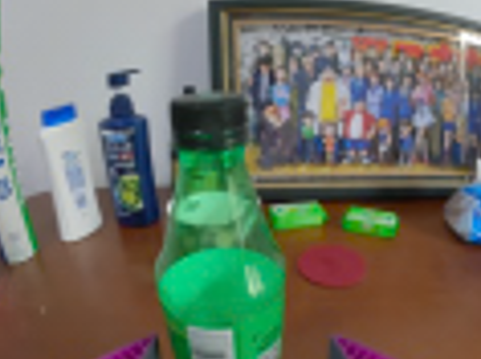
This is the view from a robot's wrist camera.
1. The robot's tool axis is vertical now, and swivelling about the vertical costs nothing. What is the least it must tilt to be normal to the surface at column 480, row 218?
63°
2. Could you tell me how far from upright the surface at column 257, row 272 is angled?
29°
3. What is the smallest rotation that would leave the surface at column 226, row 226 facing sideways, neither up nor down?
17°
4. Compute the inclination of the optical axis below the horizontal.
21°
